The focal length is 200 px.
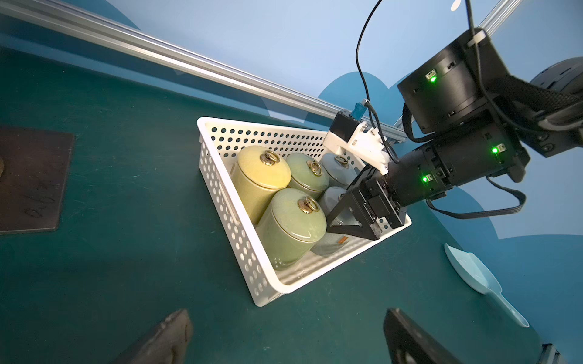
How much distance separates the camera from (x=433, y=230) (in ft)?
1.95

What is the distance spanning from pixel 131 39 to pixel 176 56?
0.207 feet

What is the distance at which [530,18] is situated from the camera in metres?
0.54

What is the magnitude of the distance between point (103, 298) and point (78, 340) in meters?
0.03

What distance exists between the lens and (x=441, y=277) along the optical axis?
46.8cm

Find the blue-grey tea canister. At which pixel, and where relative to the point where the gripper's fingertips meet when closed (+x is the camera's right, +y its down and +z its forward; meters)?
(329, 247), offset (0.064, 0.024, 0.220)

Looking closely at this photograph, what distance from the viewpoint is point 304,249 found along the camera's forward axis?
0.25 meters

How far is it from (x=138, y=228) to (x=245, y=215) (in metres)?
0.13

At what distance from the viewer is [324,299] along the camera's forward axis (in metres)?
0.30

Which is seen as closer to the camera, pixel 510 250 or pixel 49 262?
pixel 49 262

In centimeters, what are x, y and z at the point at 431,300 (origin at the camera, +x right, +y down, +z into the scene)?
(28.5, 19.2, 40.3)

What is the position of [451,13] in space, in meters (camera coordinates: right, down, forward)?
(0.434, -0.455, 0.542)

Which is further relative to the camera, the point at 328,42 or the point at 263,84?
the point at 328,42

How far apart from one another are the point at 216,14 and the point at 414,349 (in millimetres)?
513

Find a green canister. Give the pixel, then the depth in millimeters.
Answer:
(290, 227), 232 millimeters

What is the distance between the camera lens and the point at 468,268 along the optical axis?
0.54 metres

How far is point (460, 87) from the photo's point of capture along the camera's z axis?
17.1 centimetres

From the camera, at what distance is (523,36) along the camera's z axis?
545mm

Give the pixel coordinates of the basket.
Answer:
[239, 233]

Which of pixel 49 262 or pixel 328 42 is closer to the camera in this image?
pixel 49 262
